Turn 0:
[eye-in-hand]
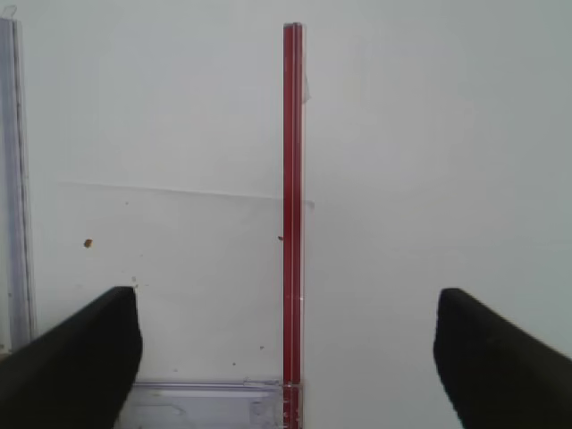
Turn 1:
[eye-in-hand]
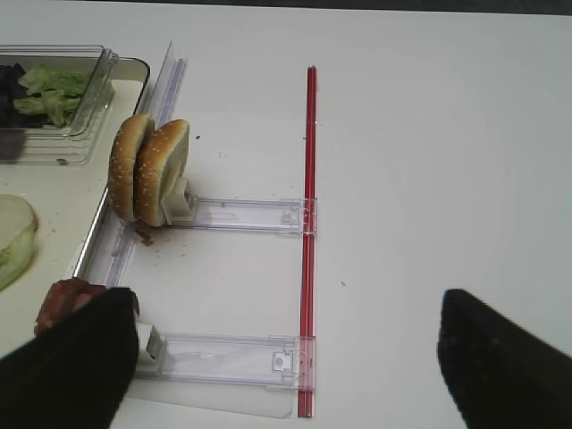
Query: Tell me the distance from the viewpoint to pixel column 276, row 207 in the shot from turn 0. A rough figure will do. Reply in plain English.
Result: 258 mm, roughly.
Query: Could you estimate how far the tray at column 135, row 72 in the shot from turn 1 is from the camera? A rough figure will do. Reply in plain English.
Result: Roughly 519 mm.
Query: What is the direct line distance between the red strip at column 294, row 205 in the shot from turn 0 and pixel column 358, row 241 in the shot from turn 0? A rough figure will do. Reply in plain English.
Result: 44 mm
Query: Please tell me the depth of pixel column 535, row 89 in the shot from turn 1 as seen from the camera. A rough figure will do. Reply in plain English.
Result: Approximately 520 mm.
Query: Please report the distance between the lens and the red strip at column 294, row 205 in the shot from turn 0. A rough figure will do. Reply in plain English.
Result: The depth is 258 mm.
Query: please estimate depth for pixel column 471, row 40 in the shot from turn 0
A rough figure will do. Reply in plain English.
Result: It's about 246 mm away.
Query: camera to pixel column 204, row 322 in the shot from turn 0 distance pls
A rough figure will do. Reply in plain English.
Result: Its depth is about 267 mm.
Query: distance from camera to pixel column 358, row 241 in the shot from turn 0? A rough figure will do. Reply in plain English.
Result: Around 259 mm.
